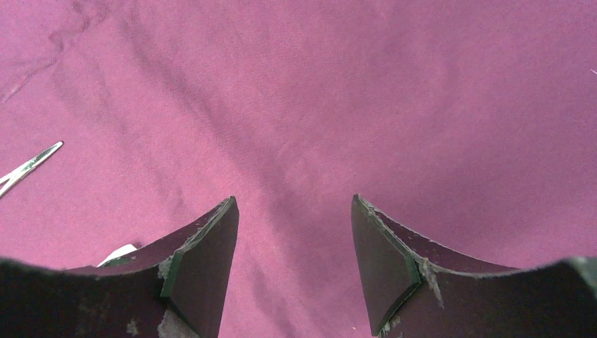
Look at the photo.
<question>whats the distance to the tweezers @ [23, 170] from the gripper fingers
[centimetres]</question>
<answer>19.7</answer>
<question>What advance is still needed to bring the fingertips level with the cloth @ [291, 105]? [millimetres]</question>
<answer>71</answer>
